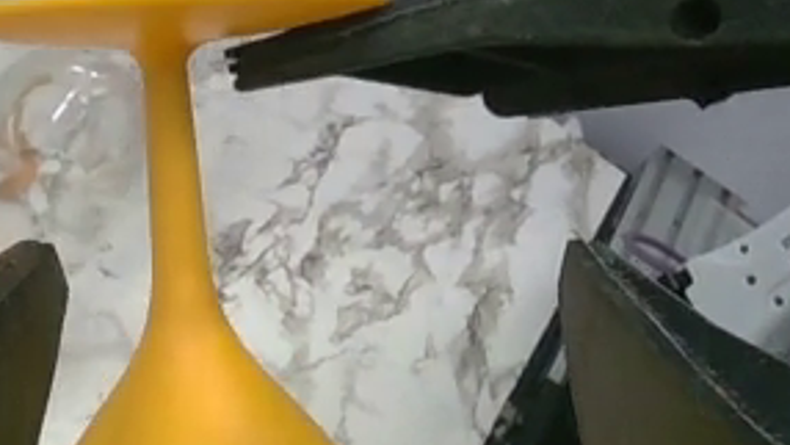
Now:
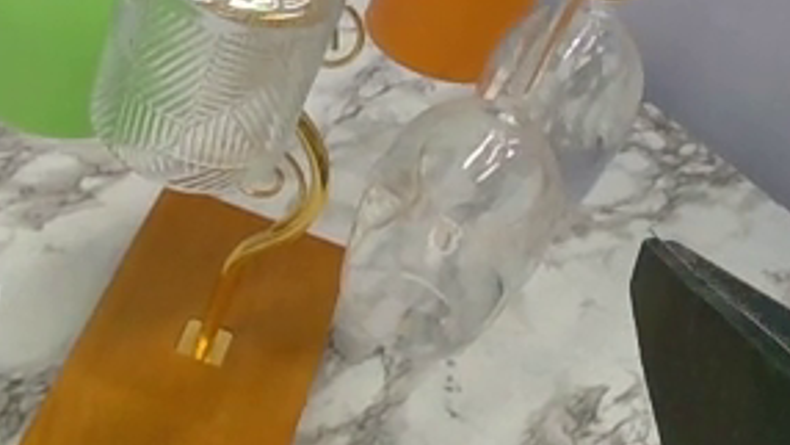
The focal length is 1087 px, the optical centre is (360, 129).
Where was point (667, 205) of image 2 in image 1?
hidden
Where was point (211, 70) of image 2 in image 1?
out of view
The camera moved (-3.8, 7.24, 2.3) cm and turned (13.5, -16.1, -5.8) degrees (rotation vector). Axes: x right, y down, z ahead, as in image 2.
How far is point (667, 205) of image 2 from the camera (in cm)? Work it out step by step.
In image 1: hidden, so can't triangulate
Depth ≈ 82.4 cm
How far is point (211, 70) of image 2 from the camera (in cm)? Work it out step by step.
In image 1: out of view, so can't triangulate
Depth ≈ 31.5 cm
